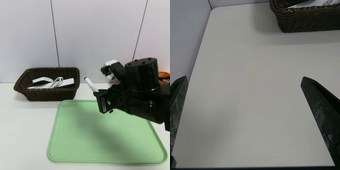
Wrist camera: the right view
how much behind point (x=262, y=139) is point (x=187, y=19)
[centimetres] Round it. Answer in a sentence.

Depth difference is 9 cm.

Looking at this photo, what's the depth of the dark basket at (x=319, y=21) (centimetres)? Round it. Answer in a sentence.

It's about 42 cm away.

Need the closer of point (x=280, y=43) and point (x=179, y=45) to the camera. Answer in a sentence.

Point (x=179, y=45) is closer to the camera.

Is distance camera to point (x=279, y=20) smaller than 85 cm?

yes

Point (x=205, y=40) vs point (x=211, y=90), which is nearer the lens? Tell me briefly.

point (x=211, y=90)

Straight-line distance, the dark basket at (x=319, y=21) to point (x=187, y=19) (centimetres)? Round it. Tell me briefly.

roughly 36 cm

